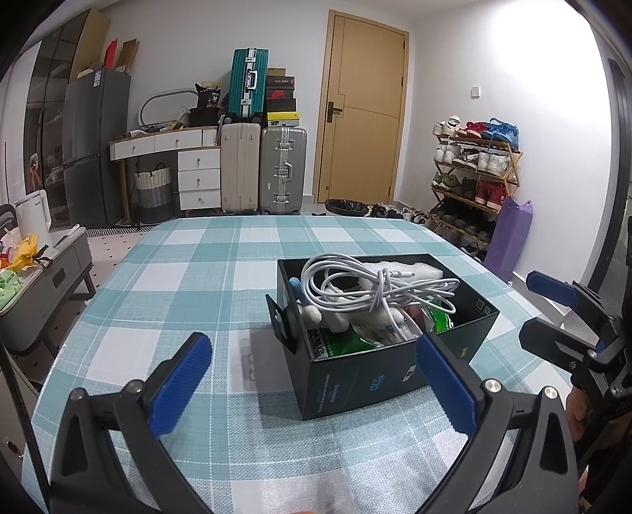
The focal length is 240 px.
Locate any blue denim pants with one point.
This photo doesn't show any blue denim pants.
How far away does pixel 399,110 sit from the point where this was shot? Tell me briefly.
Maybe 2.15m.
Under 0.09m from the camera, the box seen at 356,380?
No
